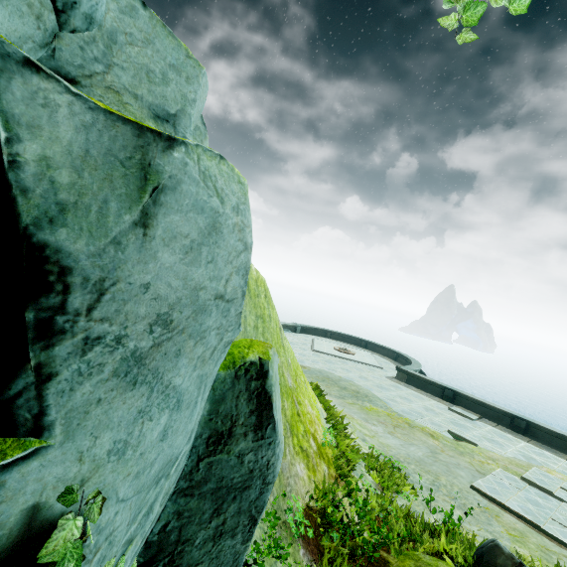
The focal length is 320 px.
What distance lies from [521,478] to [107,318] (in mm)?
13121

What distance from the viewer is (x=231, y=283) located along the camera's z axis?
2.61 meters

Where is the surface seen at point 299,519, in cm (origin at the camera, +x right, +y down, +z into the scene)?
(23, 346, 454)

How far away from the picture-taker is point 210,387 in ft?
9.34

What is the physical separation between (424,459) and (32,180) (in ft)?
38.7

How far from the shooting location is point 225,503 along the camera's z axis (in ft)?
10.0

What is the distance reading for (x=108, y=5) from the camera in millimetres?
2270

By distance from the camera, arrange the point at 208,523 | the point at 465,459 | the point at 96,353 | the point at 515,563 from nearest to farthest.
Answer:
the point at 96,353 → the point at 208,523 → the point at 515,563 → the point at 465,459

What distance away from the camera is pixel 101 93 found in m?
2.23

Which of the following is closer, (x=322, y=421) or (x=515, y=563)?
(x=515, y=563)

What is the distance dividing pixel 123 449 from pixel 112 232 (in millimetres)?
1334

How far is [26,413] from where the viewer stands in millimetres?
1512

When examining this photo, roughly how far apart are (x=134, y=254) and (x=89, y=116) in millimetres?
743

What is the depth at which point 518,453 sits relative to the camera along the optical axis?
13.9 meters

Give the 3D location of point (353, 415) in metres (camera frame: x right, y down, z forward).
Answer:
(2.60, 4.98, 11.81)

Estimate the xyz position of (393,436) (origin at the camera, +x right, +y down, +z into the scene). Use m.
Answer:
(3.89, 5.43, 11.13)

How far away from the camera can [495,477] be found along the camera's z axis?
9646 millimetres

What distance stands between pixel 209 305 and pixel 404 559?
4.77 meters

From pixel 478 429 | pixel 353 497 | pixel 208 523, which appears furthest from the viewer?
pixel 478 429

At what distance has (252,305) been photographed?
5842mm

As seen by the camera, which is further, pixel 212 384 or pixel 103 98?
pixel 212 384

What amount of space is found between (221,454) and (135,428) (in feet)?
4.30

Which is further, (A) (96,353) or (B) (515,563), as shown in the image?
(B) (515,563)
